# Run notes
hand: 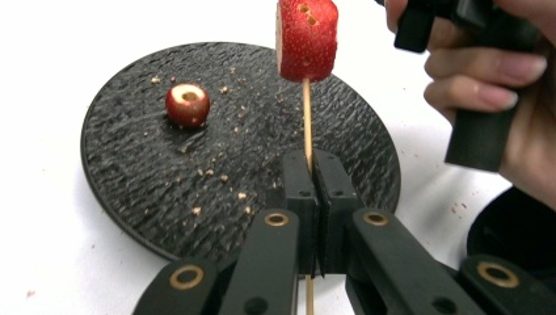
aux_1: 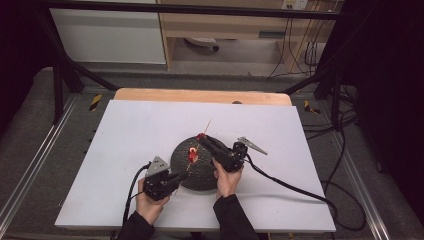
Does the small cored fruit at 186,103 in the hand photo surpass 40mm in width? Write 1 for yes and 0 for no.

0

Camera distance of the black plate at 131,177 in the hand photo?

154mm.

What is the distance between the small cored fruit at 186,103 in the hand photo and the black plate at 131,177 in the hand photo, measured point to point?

59mm.

